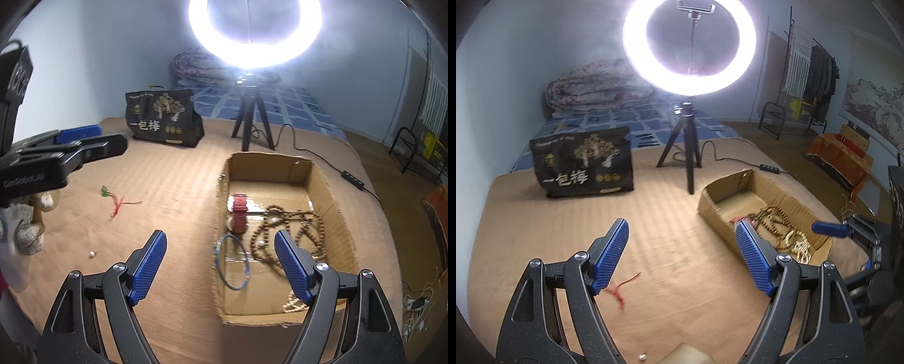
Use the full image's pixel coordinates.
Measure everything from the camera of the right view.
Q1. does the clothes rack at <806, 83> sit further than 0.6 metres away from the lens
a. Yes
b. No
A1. a

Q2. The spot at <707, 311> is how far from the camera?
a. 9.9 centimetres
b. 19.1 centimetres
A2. b

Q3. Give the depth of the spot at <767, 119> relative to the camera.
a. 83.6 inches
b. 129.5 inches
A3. a

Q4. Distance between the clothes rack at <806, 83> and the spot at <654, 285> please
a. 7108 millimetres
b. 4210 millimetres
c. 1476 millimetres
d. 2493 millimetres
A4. d

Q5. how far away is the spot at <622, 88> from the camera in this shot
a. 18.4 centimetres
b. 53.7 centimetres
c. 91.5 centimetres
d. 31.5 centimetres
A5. c

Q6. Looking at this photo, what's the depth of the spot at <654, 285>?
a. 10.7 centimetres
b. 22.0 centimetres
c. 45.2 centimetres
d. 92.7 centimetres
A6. b

